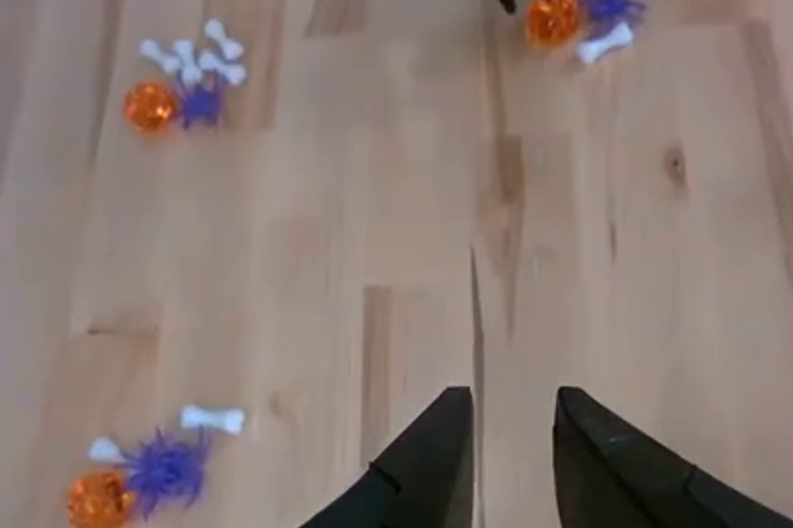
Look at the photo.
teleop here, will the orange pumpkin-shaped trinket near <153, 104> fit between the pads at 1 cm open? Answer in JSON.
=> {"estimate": false}
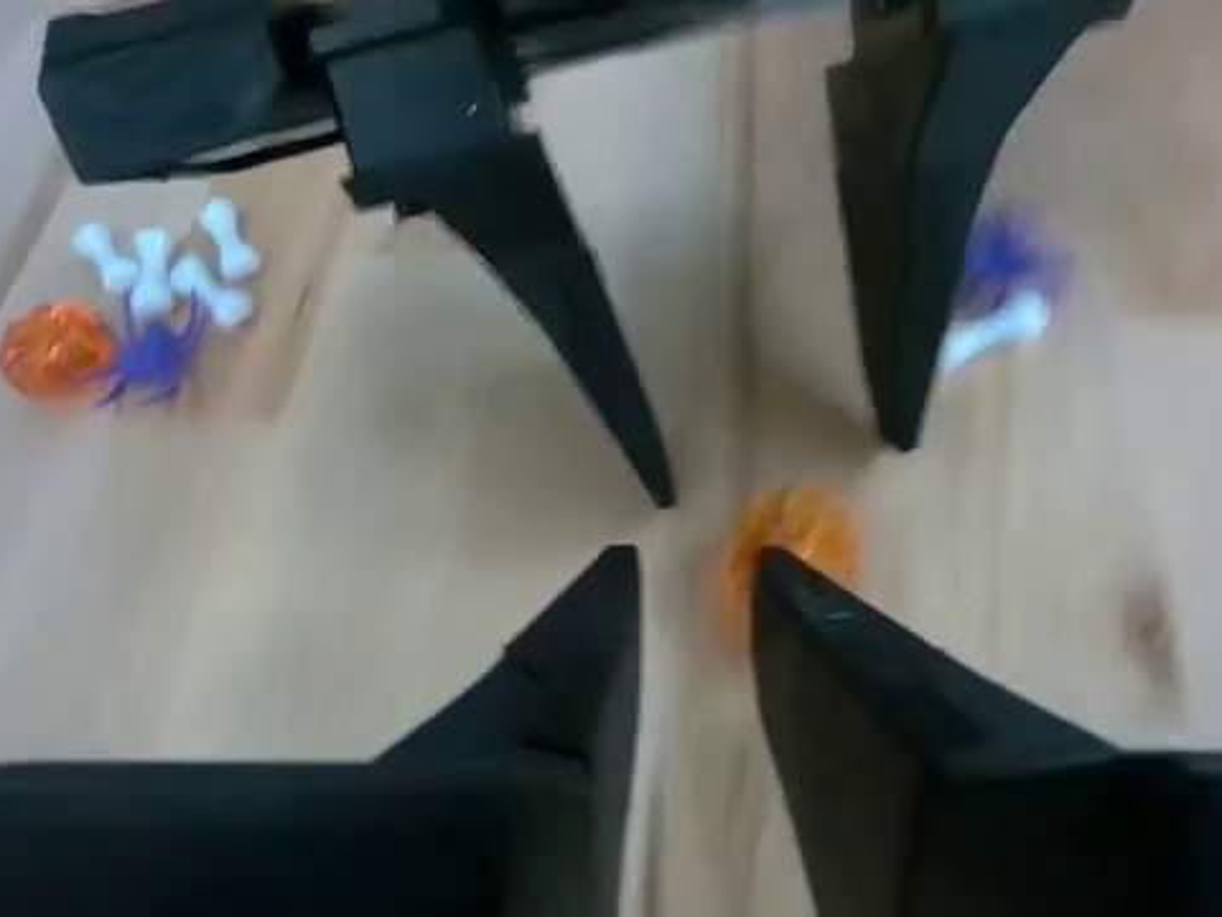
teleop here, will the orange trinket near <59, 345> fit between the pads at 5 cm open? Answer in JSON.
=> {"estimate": true}
